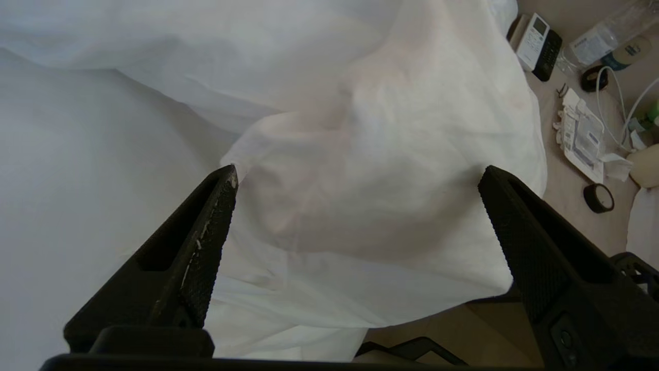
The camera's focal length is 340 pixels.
(1) Which sits further from the lens, the spot at (x=611, y=150) or the spot at (x=456, y=342)?
Solution: spot at (x=456, y=342)
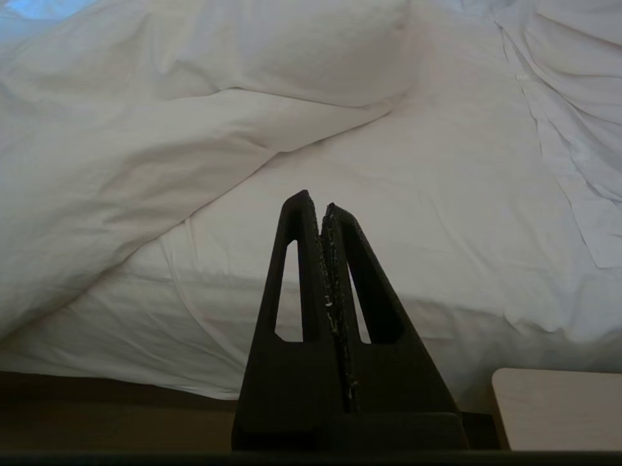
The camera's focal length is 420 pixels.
(2) Which sits further from the lens, the spot at (x=504, y=147) or the spot at (x=472, y=41)?
Solution: spot at (x=472, y=41)
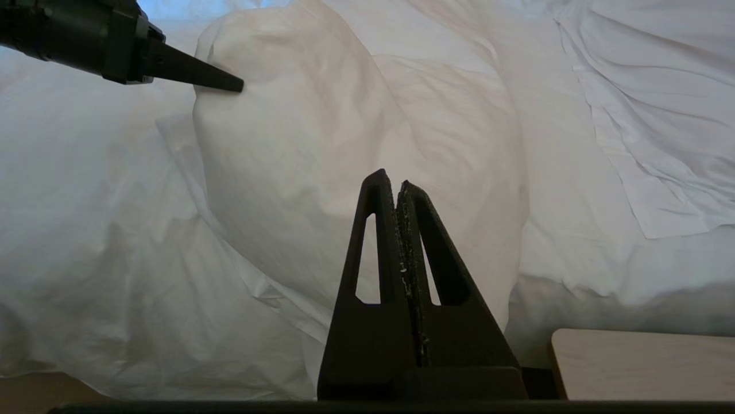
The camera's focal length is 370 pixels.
(3) Which sits further from the lens, the spot at (x=60, y=88) or the spot at (x=496, y=165)?
Solution: spot at (x=60, y=88)
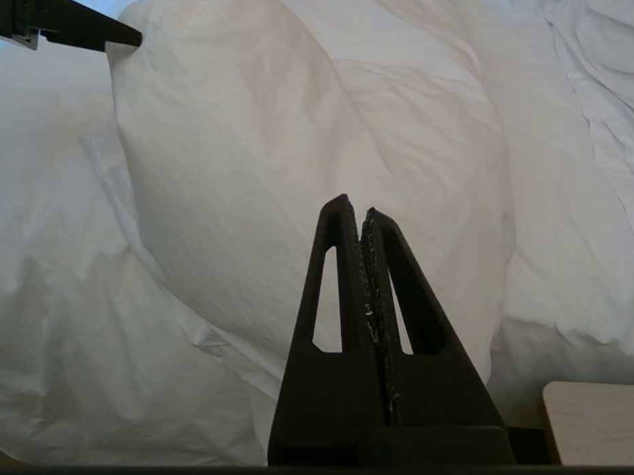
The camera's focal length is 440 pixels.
(4) Which sits further from the lens, the spot at (x=194, y=242) or the spot at (x=548, y=253)?
Solution: spot at (x=548, y=253)
